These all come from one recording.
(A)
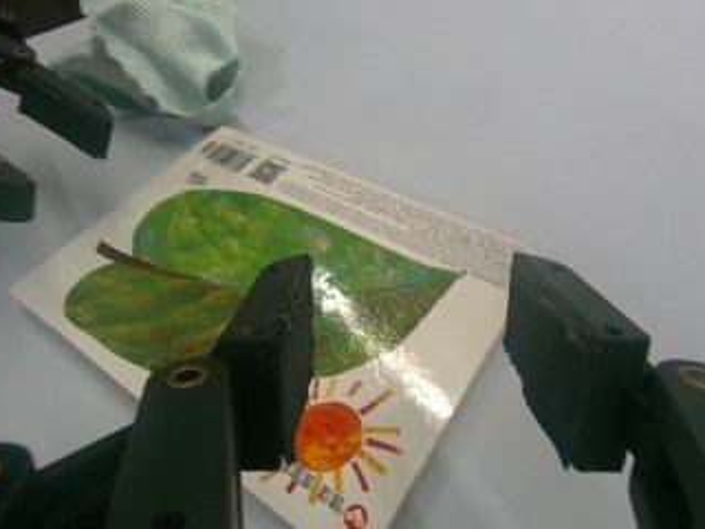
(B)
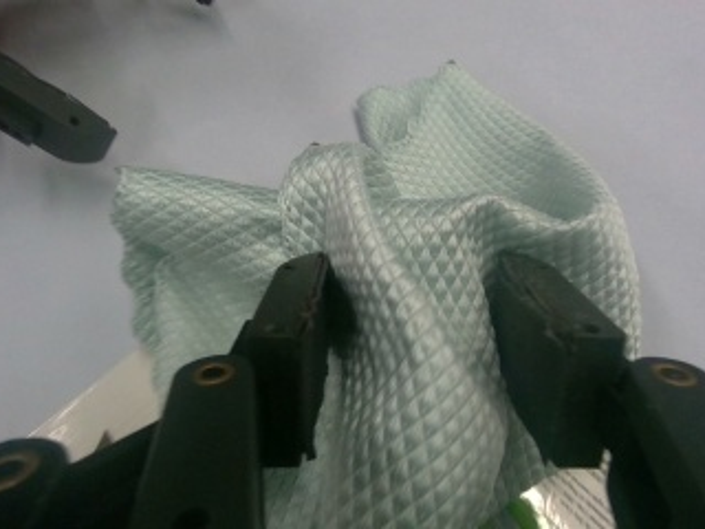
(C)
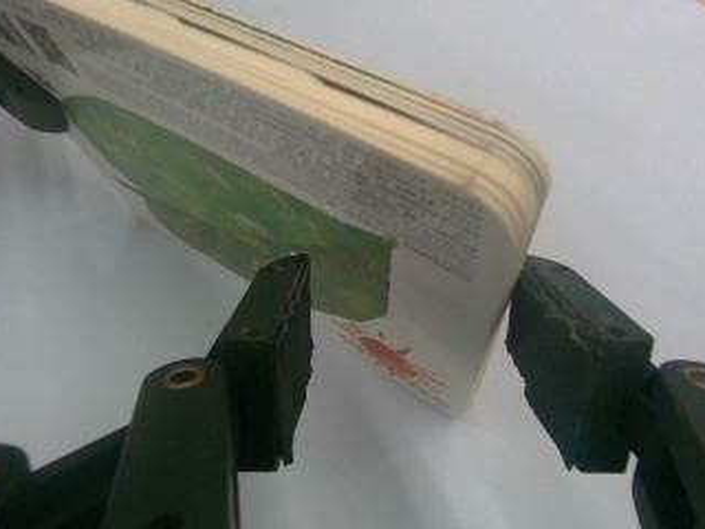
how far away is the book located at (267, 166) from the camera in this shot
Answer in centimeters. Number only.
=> 9.3
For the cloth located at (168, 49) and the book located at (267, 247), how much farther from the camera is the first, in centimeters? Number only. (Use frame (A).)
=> 6.2
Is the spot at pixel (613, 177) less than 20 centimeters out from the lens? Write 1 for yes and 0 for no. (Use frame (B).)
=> 1
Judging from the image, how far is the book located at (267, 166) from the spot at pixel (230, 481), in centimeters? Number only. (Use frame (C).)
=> 5.9
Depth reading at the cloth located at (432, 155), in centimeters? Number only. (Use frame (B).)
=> 16.1
